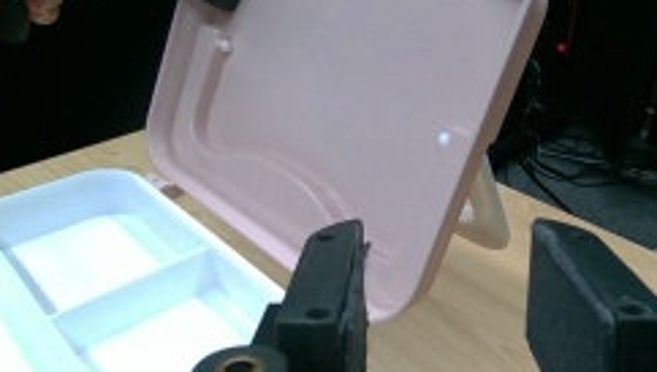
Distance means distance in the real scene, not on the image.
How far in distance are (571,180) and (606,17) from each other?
559 mm

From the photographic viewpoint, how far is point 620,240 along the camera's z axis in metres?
0.494

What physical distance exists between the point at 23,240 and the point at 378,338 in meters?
0.224

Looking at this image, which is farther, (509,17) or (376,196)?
(376,196)

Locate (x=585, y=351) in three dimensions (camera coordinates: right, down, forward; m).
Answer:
(0.034, 0.022, 0.074)

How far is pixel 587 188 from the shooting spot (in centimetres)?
182.8

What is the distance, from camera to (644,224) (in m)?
1.642

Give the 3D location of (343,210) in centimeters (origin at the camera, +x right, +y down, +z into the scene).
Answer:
(0.8, 1.2, 28.0)

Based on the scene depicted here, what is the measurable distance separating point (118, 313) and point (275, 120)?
12.2 cm

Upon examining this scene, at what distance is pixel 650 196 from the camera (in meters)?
1.766

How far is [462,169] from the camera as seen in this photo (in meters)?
0.228

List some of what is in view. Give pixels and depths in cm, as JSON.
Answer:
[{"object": "lid", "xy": [351, 77], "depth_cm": 28.4}]

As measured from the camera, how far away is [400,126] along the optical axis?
0.260m

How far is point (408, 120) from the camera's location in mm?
257

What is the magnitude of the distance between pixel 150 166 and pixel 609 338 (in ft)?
2.017

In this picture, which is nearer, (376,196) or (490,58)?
(490,58)

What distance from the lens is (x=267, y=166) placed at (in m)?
0.319

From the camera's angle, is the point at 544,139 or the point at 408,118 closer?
the point at 408,118
